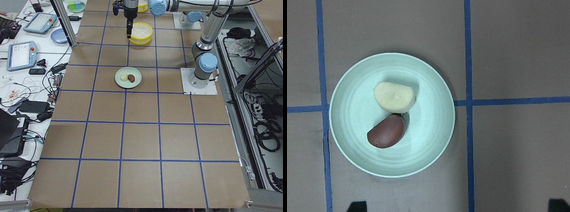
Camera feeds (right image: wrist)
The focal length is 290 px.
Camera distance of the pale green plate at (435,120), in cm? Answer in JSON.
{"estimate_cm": 49.1}
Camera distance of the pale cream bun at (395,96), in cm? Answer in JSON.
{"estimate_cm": 44.9}
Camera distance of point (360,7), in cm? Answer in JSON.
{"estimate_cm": 48.6}
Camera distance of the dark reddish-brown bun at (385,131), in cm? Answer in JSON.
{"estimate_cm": 45.3}
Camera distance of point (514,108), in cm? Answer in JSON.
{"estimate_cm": 49.1}
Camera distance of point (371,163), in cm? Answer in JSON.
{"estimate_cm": 49.1}
